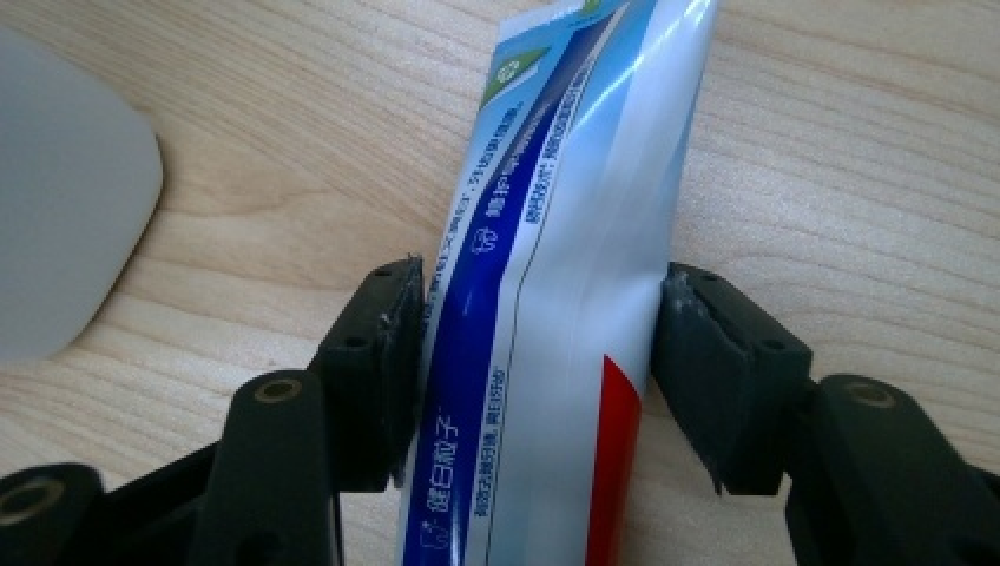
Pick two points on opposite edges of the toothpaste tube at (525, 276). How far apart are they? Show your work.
Real span ≈ 3.8 cm
Edge pixels: (437, 260), (660, 301)
Span in pixels = √((660 - 437)² + (301 - 260)²) = 227 px
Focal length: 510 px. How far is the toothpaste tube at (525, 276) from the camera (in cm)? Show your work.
Depth = focal length × real span / span in pixels = 510 × 3.8 / 227 = 8.5 cm
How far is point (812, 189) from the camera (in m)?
0.114
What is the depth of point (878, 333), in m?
0.112
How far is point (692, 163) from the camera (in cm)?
11.7
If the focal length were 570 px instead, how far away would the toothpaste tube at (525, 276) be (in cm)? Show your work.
Depth = focal length × real span / span in pixels = 570 × 3.8 / 227 = 9.5 cm
